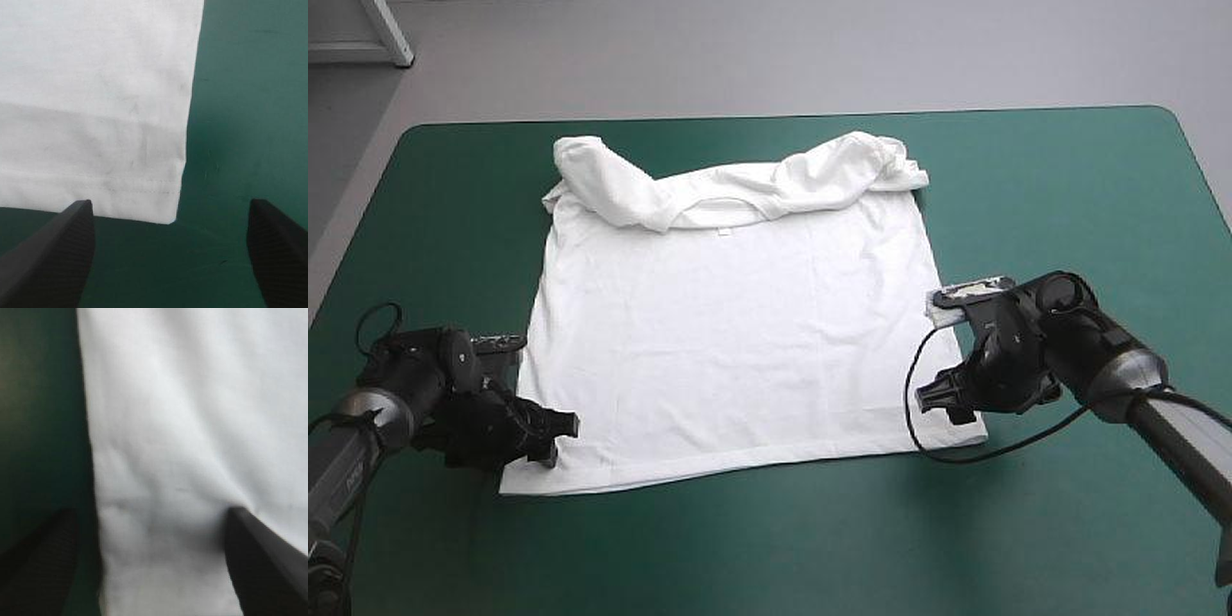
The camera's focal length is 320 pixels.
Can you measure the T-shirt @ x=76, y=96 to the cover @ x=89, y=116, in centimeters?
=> 1.1 centimeters
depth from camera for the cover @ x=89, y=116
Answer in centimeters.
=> 16.3 centimeters
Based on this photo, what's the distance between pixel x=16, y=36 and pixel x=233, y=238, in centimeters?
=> 15.7 centimeters
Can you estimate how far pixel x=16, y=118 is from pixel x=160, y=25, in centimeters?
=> 8.5 centimeters
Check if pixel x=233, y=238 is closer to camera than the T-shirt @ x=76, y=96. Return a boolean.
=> false
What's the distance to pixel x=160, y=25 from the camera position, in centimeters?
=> 15.2 centimeters
